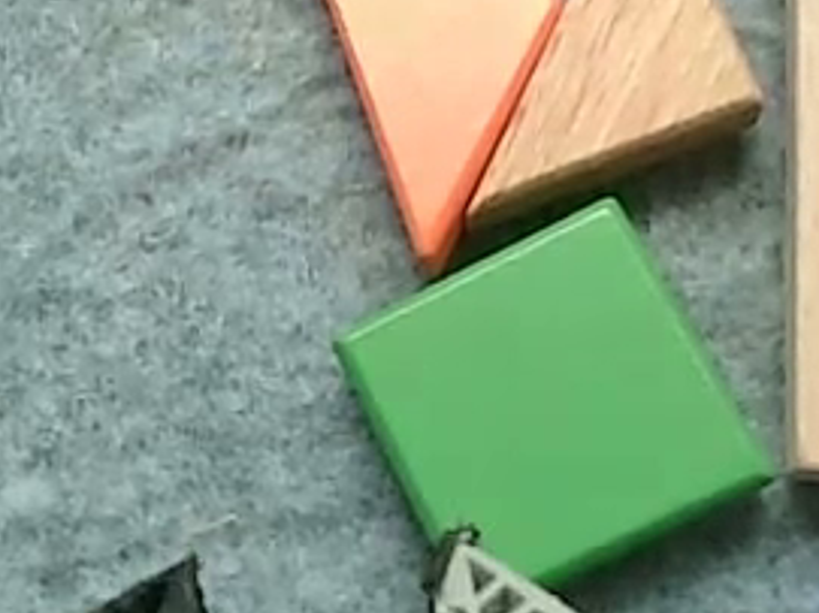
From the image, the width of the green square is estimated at 3.5 centimeters.
